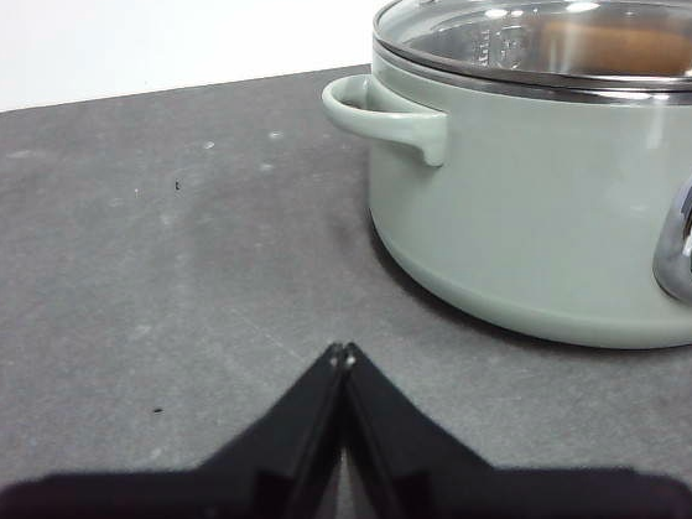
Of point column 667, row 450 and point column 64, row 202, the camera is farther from point column 64, row 202.
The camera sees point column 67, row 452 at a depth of 10.1 inches.
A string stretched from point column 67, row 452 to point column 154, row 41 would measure 21.7 inches.
